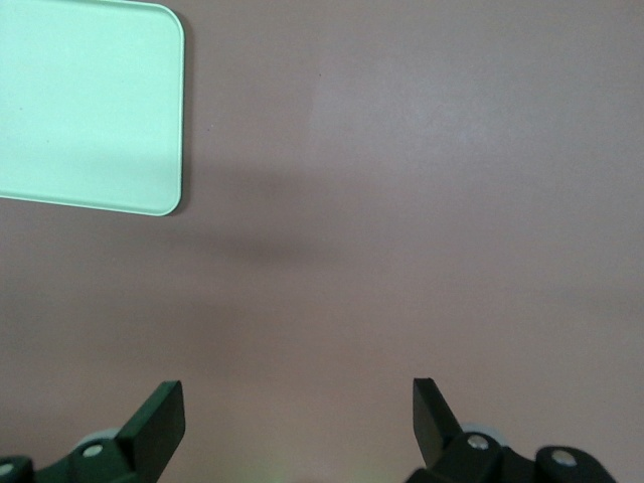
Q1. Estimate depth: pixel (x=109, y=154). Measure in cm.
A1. 53.0 cm.

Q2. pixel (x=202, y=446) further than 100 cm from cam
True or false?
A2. False.

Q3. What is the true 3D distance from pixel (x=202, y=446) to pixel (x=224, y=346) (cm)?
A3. 19.5 cm.

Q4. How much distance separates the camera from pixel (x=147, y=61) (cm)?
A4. 49.7 cm.

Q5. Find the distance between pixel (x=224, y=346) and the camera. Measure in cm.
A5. 59.7 cm.

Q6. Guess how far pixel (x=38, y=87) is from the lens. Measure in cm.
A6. 51.2 cm.

